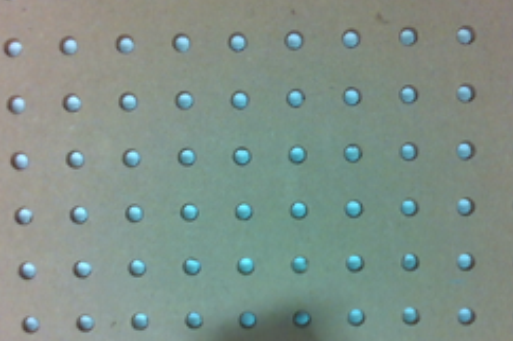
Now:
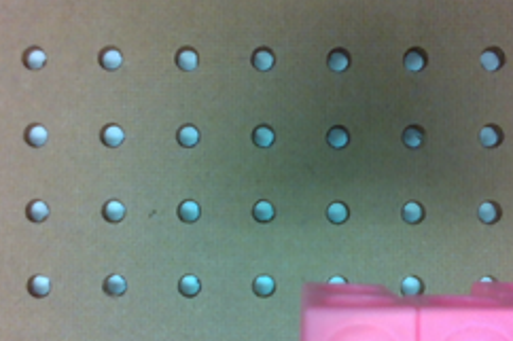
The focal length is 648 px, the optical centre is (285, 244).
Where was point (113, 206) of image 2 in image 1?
[85, 318]
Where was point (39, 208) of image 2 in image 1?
[32, 321]
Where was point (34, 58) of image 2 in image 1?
[24, 215]
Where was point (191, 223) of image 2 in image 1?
[142, 330]
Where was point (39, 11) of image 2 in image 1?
[25, 183]
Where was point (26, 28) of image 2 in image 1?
[16, 195]
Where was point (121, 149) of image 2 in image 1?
[89, 279]
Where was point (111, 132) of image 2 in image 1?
[81, 266]
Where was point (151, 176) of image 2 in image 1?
[111, 298]
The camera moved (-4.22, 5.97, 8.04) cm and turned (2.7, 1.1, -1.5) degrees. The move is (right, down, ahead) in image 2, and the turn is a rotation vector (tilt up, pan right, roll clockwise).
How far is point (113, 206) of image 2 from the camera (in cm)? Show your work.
Match in image 1: (85, 318)
Lens distortion: small
Corrected for the turn = (85, 318) rotated by (-2.7, -1.1, 1.5) degrees = (68, 344)
Shift in y = 344 - 206 = 138 px
Pixels from centre = 344 - 244 = 100 px
Depth = (focal length · move down - pixels from centre · move ahead) / shift = (648 · 5.97 - 100 · 8.04) / 138 = (3868.56 - 804) / 138 = 3064.56 / 138 = 22.2 cm
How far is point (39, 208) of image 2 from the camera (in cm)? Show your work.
Match in image 1: (32, 321)
Lens distortion: small
Corrected for the turn = (32, 321) rotated by (-2.7, -1.1, 1.5) degrees = (13, 346)
Shift in y = 346 - 208 = 138 px
Pixels from centre = 346 - 244 = 102 px
Depth = (focal length · move down - pixels from centre · move ahead) / shift = (648 · 5.97 - 102 · 8.04) / 138 = (3868.56 - 820.08) / 138 = 3048.48 / 138 = 22.1 cm
